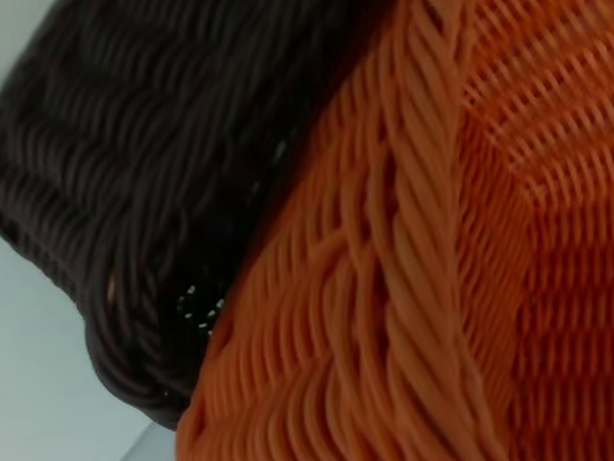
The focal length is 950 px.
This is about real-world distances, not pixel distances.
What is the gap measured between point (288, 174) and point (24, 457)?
0.665 feet

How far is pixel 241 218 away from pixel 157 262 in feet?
0.085

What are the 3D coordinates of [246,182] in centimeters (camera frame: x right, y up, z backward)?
(-1.5, 1.2, -24.0)

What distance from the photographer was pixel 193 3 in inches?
10.48

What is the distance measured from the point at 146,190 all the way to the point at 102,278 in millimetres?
23

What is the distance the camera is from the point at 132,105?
258 millimetres

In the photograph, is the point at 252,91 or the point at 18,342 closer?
the point at 252,91

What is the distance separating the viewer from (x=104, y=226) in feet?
0.788

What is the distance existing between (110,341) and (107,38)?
0.097 meters

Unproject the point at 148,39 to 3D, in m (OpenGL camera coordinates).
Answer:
(-0.045, 0.054, -0.269)

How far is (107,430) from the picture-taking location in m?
0.413

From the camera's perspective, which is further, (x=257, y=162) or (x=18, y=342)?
(x=18, y=342)

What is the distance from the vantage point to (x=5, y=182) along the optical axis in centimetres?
28.3

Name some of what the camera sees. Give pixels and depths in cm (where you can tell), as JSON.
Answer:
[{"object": "orange basket", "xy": [591, 250]}, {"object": "brown basket", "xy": [201, 61], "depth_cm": 25.0}]

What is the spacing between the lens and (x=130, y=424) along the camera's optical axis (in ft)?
1.393

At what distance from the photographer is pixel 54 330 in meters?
0.359

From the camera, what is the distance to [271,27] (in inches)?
9.18
